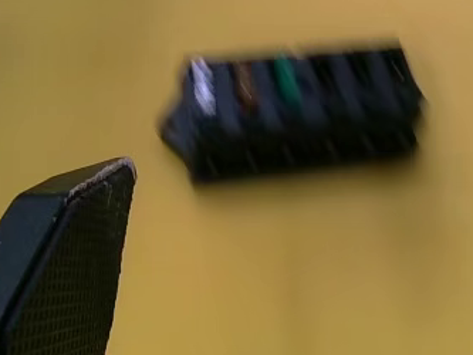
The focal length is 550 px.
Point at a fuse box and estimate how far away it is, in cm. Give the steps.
Position in the image: (296, 121)
Edges: (160, 122), (421, 107)
Apparent size = √((421 - 160)² + (122 - 107)²) = 261 px
Actual size ≈ 10.3 cm
Depth = focal length × actual size / apparent size = 550 × 10.3 / 261 = 21.7 cm
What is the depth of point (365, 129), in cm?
21.0
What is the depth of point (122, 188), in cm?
9.8
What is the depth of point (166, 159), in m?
0.220
